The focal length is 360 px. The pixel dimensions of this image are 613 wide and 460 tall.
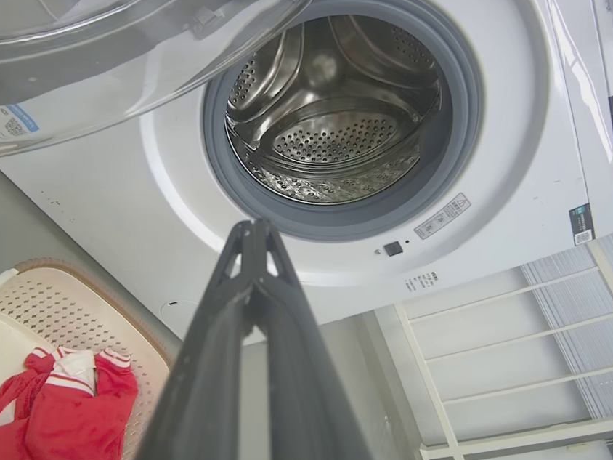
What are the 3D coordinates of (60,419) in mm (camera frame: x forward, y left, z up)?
(391, 288, -225)

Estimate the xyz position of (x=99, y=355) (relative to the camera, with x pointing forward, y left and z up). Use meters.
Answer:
(0.487, 0.296, -0.183)

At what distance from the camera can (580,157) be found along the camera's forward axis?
0.46 m

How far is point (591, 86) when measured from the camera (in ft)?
1.35

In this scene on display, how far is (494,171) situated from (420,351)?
178.9 centimetres

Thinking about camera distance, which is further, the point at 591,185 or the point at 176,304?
the point at 176,304

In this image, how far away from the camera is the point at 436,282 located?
581mm

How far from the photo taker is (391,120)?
0.85m

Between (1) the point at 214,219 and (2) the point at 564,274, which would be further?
(2) the point at 564,274

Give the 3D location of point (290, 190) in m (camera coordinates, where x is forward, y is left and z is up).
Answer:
(0.579, 0.027, 0.064)

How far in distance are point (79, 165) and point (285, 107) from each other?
0.49 m

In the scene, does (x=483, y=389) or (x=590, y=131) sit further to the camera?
(x=483, y=389)

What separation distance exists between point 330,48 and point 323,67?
41mm

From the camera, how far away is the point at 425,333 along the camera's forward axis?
2075 mm

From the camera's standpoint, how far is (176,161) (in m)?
0.48

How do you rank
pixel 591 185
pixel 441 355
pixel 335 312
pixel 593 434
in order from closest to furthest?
1. pixel 591 185
2. pixel 335 312
3. pixel 593 434
4. pixel 441 355

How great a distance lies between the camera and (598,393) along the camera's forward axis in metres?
1.68

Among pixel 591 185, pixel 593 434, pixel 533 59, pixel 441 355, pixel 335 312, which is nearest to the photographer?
pixel 533 59

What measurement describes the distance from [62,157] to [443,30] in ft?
1.68

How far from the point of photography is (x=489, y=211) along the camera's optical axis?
513mm

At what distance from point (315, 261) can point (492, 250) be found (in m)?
0.25

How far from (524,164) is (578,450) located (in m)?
1.83

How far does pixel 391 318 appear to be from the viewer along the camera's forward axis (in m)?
2.17
